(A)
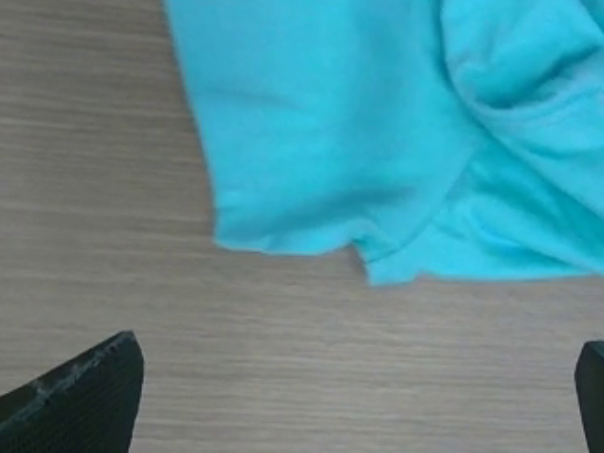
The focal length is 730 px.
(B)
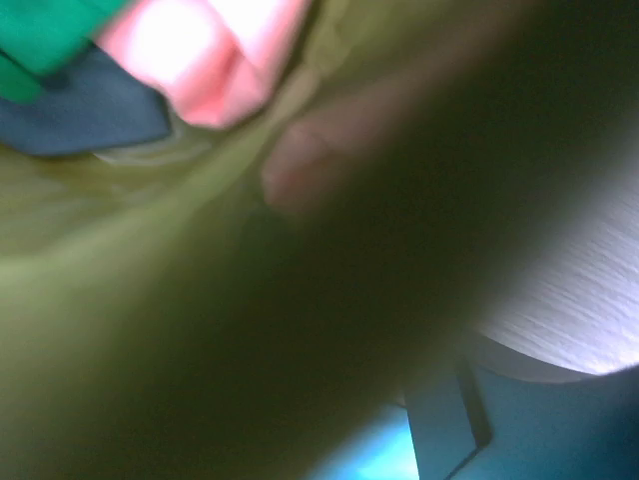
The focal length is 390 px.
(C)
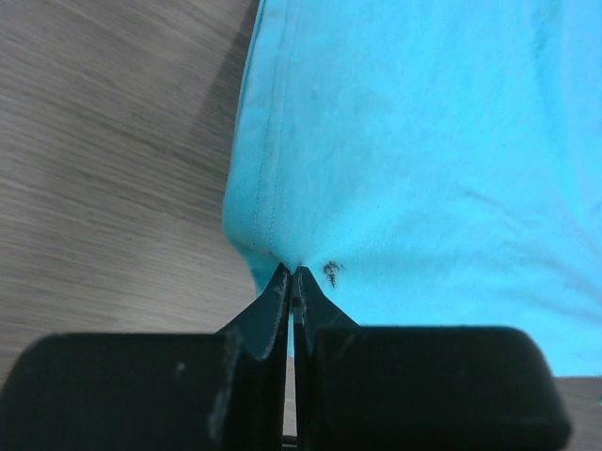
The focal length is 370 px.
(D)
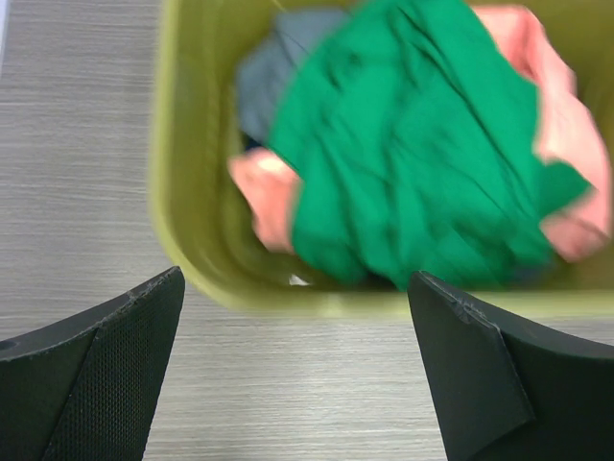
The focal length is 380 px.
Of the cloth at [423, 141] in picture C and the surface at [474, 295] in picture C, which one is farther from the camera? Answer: The surface at [474, 295] in picture C
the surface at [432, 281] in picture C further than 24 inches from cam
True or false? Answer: False
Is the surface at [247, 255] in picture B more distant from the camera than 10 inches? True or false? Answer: False
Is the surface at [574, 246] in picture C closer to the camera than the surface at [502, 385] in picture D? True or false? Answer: False
